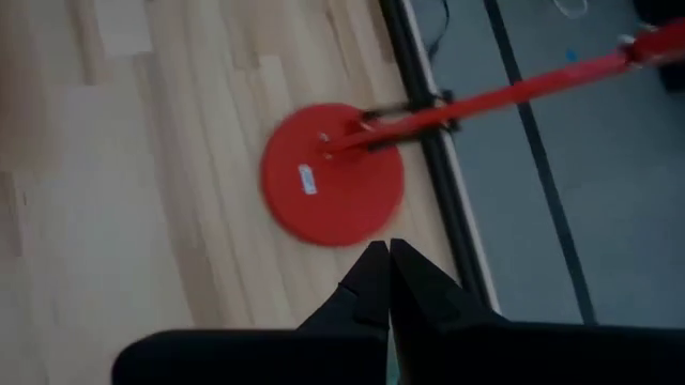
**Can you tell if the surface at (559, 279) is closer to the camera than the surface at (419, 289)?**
No.

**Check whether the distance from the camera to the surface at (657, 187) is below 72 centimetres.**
No.

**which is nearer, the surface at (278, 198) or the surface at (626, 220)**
The surface at (278, 198).

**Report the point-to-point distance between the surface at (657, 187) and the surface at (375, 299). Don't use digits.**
Two hundred twenty-five centimetres.

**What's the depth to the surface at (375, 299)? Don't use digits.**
Seven centimetres.

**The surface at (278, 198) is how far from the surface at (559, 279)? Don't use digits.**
One hundred fifty-six centimetres.

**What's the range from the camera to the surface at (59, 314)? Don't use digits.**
Twenty-nine centimetres.

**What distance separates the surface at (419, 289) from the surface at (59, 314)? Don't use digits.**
Thirty-four centimetres.

